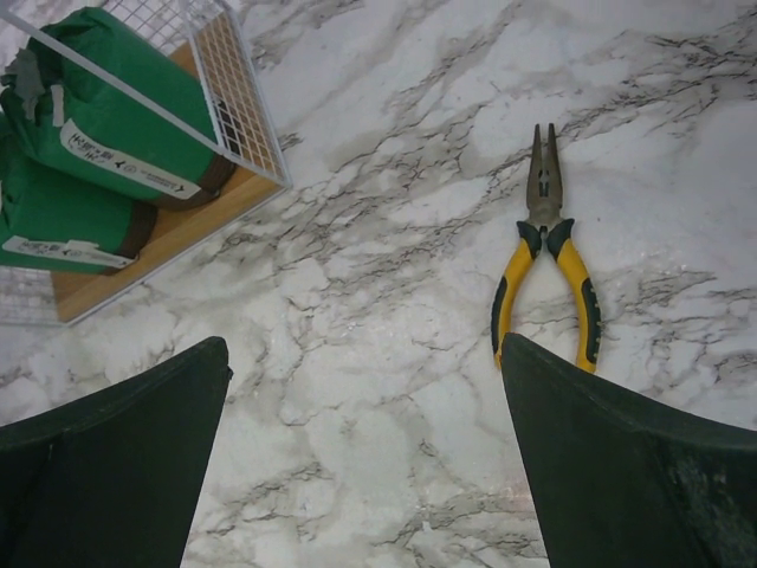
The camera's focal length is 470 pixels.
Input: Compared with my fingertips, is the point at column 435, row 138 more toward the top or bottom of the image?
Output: Top
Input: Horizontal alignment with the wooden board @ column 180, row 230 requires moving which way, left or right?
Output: Left
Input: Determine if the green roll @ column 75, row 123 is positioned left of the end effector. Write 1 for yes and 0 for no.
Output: 1
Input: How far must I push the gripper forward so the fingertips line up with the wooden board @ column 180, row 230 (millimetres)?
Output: 225 mm
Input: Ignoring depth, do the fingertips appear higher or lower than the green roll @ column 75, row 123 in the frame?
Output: Lower
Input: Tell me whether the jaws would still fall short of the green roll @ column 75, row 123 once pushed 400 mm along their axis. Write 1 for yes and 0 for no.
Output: 0
